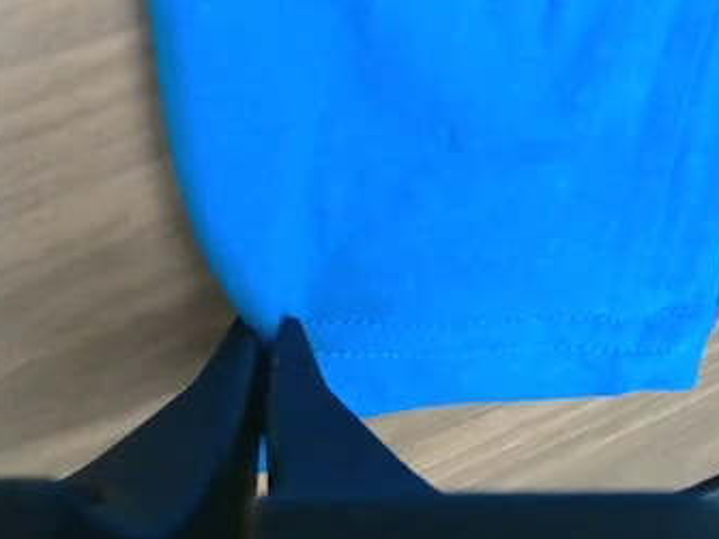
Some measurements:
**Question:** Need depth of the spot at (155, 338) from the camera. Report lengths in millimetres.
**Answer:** 145 mm

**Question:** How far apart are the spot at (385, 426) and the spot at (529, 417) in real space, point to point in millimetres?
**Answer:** 35 mm

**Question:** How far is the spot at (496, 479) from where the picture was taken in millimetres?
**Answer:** 200 mm

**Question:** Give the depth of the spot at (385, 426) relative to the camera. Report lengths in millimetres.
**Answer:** 177 mm

